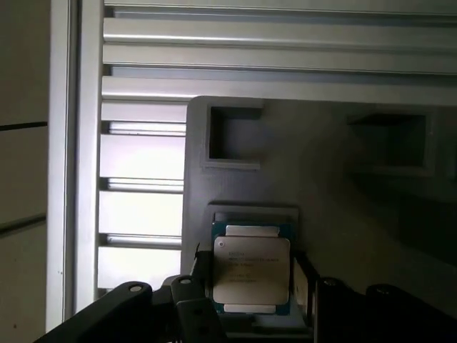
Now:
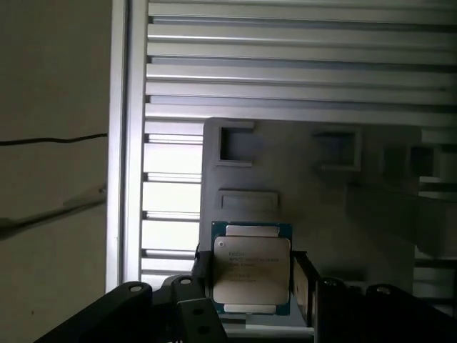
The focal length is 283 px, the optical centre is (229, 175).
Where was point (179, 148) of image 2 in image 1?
[152, 142]
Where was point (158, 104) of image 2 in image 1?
[122, 78]
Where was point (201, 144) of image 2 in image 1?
[183, 136]
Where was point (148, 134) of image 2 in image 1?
[108, 122]
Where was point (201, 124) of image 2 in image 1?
[184, 107]
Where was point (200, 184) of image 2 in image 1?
[182, 194]
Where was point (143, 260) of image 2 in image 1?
hidden
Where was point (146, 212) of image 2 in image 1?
[105, 235]
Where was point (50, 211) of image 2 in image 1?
[35, 215]
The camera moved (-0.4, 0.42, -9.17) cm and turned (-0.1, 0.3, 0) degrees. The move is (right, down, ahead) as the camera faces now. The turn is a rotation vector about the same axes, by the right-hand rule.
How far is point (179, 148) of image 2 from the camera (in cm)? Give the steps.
Same point in image 1: (152, 142)
Lens distortion: small
Corrected for the turn = (152, 142) rotated by (0.1, -0.3, 0) degrees = (150, 141)
Disparity in x = 150 - 179 = -29 px
Pixels from centre = 150 - 229 = -79 px
Depth = (focal length · move right - pixels from centre · move ahead) / disparity = (283 · (-0.4) - (-79) · (-9.17)) / (-29) = (-113.2 - 724.43) / (-29) = -837.63 / (-29) = 28.9 cm
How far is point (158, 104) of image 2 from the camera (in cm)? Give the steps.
Same point in image 1: (122, 78)
Lens distortion: small
Corrected for the turn = (122, 78) rotated by (0.1, -0.3, 0) degrees = (120, 77)
Disparity in x = 120 - 158 = -38 px
Pixels from centre = 120 - 229 = -109 px
Depth = (focal length · move right - pixels from centre · move ahead) / disparity = (283 · (-0.4) - (-109) · (-9.17)) / (-38) = (-113.2 - 999.53) / (-38) = -1112.73 / (-38) = 29.3 cm
